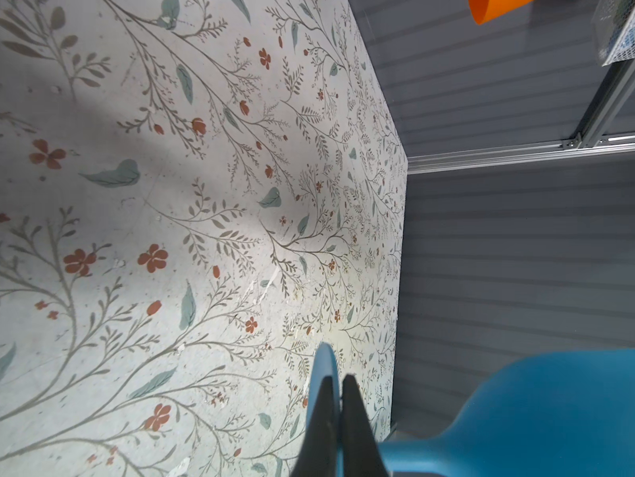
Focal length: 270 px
Q1. How far does the camera sit from pixel x=274, y=126? Round it.
A1. 28 centimeters

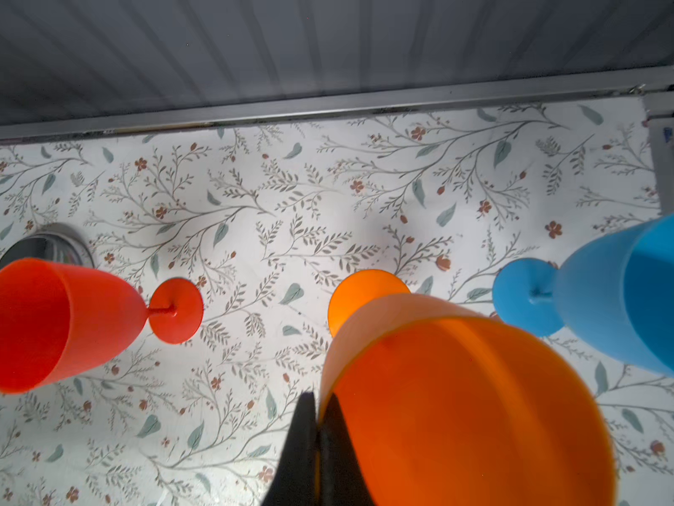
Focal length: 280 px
Q2. How far does the camera sit from pixel x=412, y=240? Round it.
A2. 33 centimeters

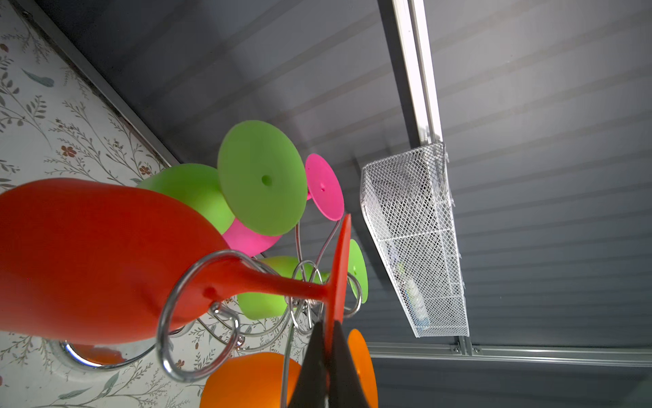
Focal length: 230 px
Q3. How far does the camera sit from pixel x=387, y=388? Round it.
A3. 81 centimeters

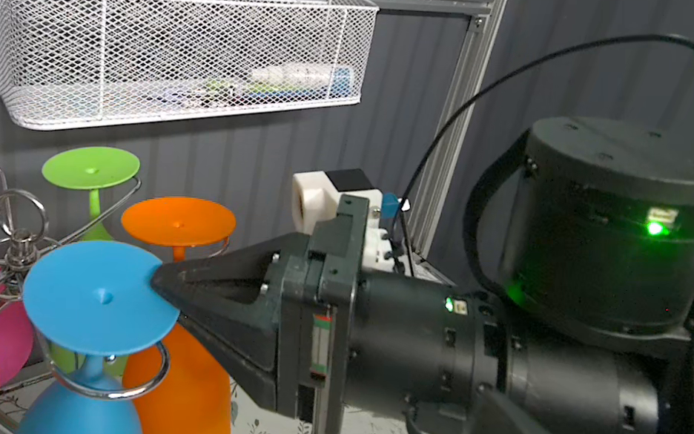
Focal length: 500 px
Q4. How far does the camera sit from pixel x=171, y=139? Round it.
A4. 60 centimeters

